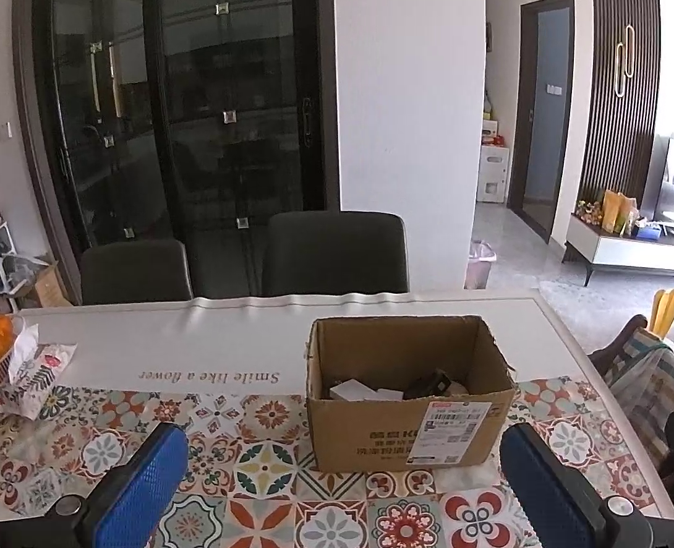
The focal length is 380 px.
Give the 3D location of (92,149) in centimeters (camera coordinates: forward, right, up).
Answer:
(157.6, -123.5, 67.1)

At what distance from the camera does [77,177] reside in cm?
163.7

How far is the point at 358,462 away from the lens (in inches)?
17.06

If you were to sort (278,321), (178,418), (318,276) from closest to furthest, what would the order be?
1. (178,418)
2. (278,321)
3. (318,276)

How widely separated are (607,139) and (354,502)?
2803 millimetres

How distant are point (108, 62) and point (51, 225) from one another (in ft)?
2.89

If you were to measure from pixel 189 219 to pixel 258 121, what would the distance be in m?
0.57

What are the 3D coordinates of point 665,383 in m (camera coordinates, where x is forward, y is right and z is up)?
(0.475, 0.597, -0.177)

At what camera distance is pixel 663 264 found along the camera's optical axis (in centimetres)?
206.9

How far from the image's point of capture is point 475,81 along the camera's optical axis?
1.34 metres

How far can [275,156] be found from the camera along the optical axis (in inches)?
62.94

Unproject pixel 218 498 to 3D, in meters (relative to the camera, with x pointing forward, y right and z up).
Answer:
(0.415, -0.157, -0.288)

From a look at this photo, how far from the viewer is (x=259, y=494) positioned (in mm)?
424

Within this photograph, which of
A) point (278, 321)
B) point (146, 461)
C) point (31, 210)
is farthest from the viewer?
point (31, 210)

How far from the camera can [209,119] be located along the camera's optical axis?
1508 mm

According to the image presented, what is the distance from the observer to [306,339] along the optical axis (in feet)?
2.31

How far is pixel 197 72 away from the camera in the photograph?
55.24 inches

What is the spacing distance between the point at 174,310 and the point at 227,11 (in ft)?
4.20

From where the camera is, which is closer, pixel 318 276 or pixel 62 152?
pixel 318 276

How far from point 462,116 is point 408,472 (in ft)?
4.57

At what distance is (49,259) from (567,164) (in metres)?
3.43

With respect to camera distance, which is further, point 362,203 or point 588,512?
point 362,203

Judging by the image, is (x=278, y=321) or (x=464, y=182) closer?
(x=278, y=321)
